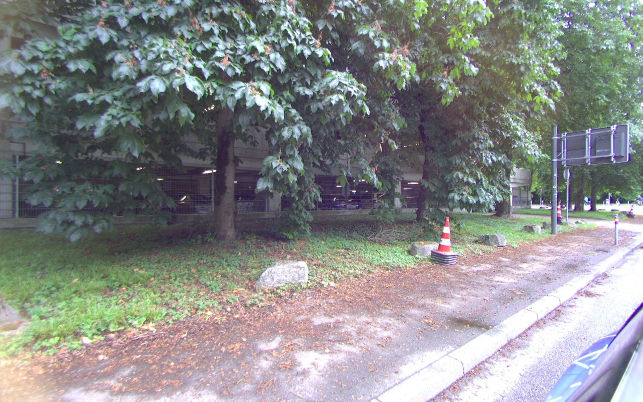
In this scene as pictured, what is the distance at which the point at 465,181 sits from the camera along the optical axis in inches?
331

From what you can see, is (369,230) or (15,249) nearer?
(15,249)

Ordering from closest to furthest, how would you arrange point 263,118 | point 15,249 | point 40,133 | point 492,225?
point 263,118 < point 40,133 < point 15,249 < point 492,225

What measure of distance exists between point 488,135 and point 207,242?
26.6 feet

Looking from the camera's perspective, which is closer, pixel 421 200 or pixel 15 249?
pixel 15 249

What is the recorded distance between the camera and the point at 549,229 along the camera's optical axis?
1342 centimetres

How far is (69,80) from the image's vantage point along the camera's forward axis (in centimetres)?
341

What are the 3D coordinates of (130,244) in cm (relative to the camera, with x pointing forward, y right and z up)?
(624, -351, -85)

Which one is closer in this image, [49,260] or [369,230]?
[49,260]

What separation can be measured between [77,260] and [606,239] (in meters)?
15.3

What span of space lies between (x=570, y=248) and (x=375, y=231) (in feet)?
18.2

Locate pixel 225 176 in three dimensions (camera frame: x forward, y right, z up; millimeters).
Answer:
(7088, -1946, 433)

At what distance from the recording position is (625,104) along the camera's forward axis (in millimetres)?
15529

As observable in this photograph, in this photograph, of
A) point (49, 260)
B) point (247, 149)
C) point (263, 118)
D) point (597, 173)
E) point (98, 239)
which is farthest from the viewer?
point (597, 173)

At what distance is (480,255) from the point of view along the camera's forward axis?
7.86 metres

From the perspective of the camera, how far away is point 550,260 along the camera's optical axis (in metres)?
7.63

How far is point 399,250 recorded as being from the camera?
24.9 feet

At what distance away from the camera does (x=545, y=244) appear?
1005 cm

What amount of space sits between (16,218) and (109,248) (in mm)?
4415

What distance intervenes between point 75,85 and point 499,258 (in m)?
8.18

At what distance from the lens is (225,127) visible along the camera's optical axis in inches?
275

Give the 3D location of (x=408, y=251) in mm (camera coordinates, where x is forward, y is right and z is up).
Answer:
(7318, 2009, -1139)

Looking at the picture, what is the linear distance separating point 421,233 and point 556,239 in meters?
5.29
